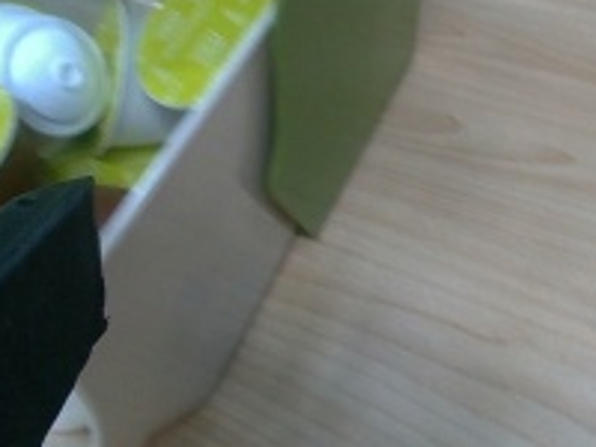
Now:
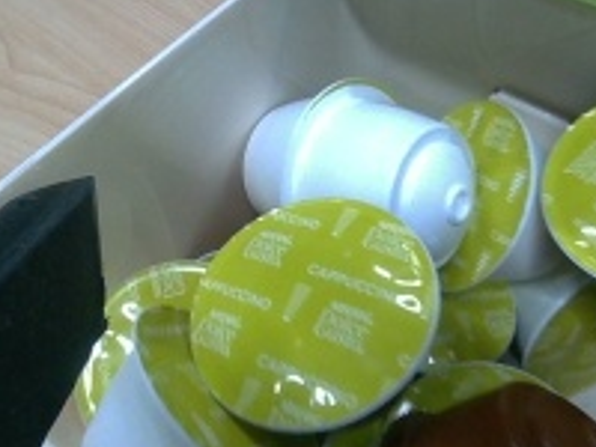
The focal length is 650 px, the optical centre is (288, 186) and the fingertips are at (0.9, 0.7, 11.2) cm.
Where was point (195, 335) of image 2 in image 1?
out of view
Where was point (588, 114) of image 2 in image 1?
out of view
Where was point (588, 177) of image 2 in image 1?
[163, 36]
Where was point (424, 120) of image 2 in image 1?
[44, 18]
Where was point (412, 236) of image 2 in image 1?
[5, 94]
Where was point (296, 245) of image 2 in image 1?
out of view
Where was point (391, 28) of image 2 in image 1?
out of view
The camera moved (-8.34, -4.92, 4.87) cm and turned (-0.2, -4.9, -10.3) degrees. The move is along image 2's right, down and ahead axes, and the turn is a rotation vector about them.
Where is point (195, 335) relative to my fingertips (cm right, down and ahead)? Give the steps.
In image 1: out of view, so can't triangulate
Estimated depth ≈ 13.8 cm
Right of the camera = (x - centre x) * depth / focal length = (195 - 288) * 13.8 / 650 = -2.0 cm
Down from the camera = (y - centre y) * depth / focal length = (335 - 186) * 13.8 / 650 = 3.2 cm
Offset = (right, down, depth) - fingertips = (-2.0, 3.2, 13.8) - (0.9, 0.7, 11.2) = (-2.9, 2.5, 2.6) cm
Is that point where the fingertips would close? no
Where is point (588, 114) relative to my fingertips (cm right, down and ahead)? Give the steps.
In image 1: out of view, so can't triangulate
Estimated depth ≈ 16.2 cm
Right of the camera = (x - centre x) * depth / focal length = (588 - 288) * 16.2 / 650 = 7.5 cm
Down from the camera = (y - centre y) * depth / focal length = (114 - 186) * 16.2 / 650 = -1.8 cm
Offset = (right, down, depth) - fingertips = (7.5, -1.8, 16.2) - (0.9, 0.7, 11.2) = (6.6, -2.5, 5.0) cm
Is that point where the fingertips would close? no
